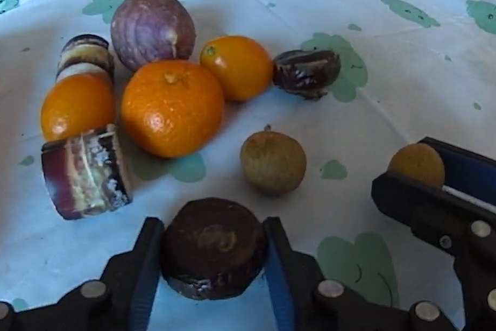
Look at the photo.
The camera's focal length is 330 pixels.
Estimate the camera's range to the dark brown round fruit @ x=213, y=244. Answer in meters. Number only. 0.101
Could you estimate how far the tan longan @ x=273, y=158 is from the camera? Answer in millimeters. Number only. 126
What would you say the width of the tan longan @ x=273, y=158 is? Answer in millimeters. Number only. 28
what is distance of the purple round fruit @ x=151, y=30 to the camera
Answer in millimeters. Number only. 155
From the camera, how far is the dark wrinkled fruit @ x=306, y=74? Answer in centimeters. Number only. 15.4
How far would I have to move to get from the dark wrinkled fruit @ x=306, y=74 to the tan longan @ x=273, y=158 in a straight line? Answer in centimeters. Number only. 5.4
